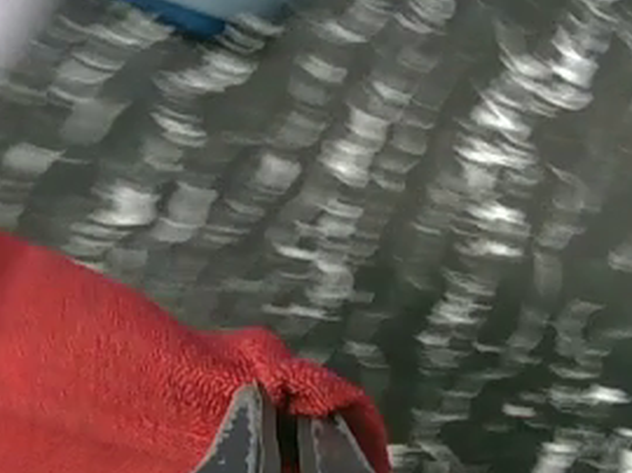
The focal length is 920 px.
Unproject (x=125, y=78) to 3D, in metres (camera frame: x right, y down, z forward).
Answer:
(-0.168, -0.138, 0.812)

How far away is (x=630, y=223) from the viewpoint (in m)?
0.618

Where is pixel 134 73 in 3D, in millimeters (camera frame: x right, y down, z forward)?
(-159, -142, 812)

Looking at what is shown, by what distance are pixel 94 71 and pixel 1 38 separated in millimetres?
125

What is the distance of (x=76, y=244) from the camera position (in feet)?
2.438

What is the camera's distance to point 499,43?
716 mm

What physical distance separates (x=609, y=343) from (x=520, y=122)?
0.595 ft

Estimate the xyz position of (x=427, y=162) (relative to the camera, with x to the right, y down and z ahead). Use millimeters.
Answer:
(82, -54, 685)

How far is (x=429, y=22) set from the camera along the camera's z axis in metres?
0.745

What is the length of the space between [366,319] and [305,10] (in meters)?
0.292

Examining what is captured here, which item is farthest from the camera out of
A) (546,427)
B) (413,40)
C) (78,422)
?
(413,40)

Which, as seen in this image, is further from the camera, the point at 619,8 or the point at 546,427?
the point at 619,8

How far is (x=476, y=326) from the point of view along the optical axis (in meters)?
0.615

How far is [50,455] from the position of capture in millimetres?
182

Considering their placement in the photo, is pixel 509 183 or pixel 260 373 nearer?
pixel 260 373

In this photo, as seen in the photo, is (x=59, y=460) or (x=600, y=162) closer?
(x=59, y=460)

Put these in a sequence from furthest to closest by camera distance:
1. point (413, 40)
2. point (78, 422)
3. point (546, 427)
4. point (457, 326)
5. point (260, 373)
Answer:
1. point (413, 40)
2. point (457, 326)
3. point (546, 427)
4. point (78, 422)
5. point (260, 373)

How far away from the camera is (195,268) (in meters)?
0.700

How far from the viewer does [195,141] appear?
2.485 feet

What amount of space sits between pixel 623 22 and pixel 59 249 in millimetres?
473

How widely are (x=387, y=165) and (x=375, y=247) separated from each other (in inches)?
2.70

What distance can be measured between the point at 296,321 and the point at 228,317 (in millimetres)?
53

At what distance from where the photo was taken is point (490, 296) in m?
0.623
